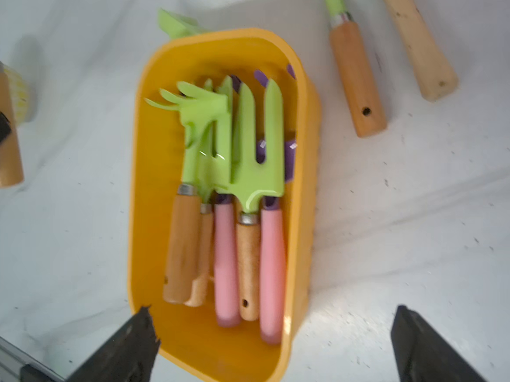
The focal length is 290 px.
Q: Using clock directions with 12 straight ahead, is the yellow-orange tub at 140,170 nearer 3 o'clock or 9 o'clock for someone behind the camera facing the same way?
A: 9 o'clock
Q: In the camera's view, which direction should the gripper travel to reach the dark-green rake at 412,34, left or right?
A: right
